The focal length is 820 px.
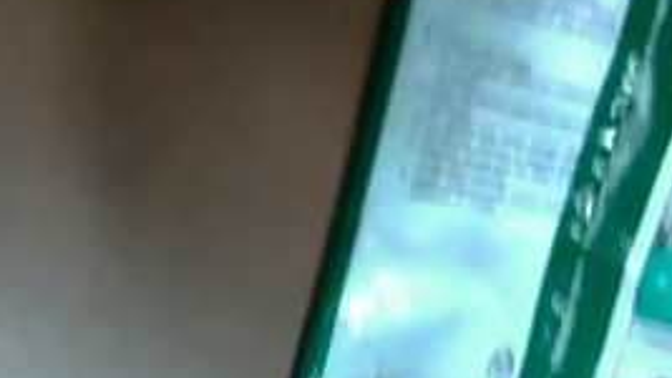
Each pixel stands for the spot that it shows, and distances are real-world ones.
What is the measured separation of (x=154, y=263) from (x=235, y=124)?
3.8 centimetres

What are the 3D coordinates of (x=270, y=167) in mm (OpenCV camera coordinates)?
(-16, -5, 198)

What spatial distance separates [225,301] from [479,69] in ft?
0.272

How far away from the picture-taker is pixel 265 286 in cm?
20.1

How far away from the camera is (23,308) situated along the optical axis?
0.188m

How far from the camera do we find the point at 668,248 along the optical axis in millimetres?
207

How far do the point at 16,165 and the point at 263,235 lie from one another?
5.9 centimetres

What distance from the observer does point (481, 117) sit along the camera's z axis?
0.200 m

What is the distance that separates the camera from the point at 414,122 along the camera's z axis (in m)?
0.197

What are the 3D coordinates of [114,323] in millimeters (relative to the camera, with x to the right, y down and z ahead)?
(-53, 32, 193)

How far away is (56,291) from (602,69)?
0.462 ft

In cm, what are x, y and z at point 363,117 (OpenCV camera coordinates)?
(0.6, -1.7, 20.2)

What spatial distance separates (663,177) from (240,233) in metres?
0.105

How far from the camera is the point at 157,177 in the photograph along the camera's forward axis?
0.631ft

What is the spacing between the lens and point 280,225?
0.200m

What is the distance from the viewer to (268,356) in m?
0.202

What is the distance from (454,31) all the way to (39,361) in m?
0.126

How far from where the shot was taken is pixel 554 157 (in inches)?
7.99
